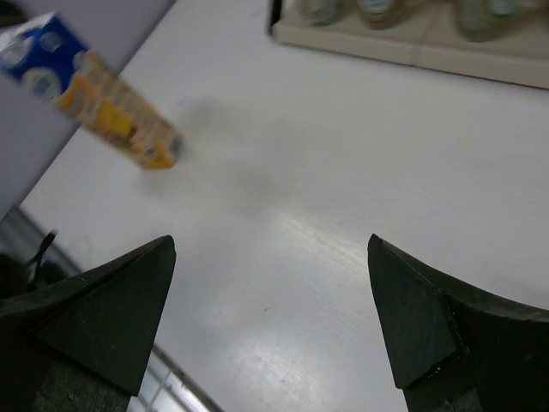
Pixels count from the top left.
Lateral offset, tool tip to the carton @ x=43, y=55?
Options: 24.5 cm to the left | 24.5 cm to the right
24.5 cm to the left
how much further forward from fingertips to the carton @ x=43, y=55
Options: 25.9 cm | 13.7 cm | 48.9 cm | 92.5 cm
25.9 cm
